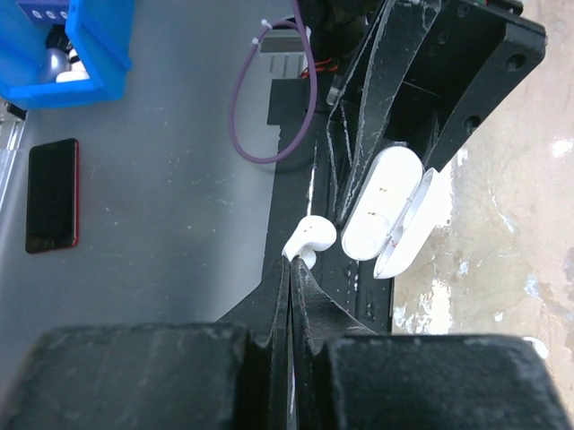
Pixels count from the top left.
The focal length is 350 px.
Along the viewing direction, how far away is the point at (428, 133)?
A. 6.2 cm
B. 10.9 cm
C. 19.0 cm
C
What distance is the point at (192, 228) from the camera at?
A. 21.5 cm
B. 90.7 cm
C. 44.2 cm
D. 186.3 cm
C
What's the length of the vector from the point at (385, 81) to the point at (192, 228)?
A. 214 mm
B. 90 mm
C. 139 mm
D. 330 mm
D
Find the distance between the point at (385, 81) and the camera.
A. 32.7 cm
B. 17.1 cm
B
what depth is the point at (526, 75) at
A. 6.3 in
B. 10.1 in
A
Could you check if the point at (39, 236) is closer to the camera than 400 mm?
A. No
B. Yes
A
